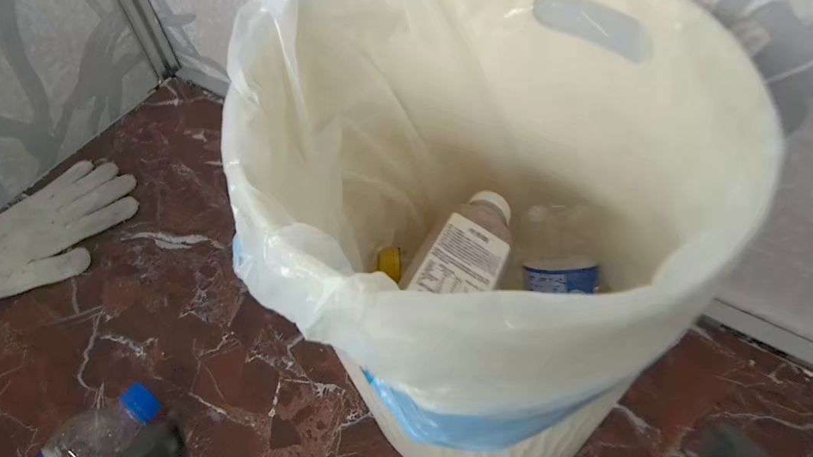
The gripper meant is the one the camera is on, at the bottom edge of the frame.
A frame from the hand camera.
Input: Do you need to move left to be aligned with the bin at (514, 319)? (Y/N)
Output: N.
Input: Give the lateral move that would center the gripper on the white-labelled bottle. Answer in centimeters.
Output: Right 2.4 centimeters.
Input: How far away does the white-labelled bottle sit from the point where this was shot (centimeters)?
Output: 38.0 centimeters.
